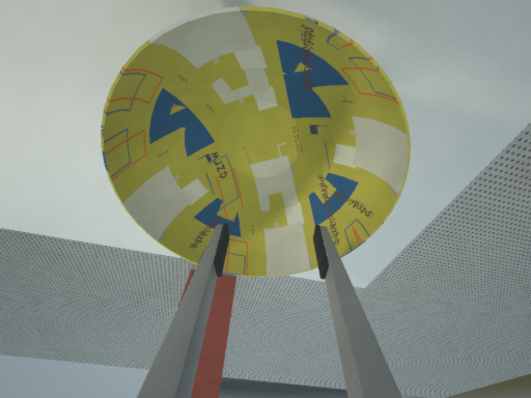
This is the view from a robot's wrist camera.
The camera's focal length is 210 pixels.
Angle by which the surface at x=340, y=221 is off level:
69 deg
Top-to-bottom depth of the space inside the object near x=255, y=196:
0.082 metres
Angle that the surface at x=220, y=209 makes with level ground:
52 deg
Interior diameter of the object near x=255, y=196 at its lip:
0.175 metres
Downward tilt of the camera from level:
52 deg
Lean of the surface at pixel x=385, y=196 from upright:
7 deg
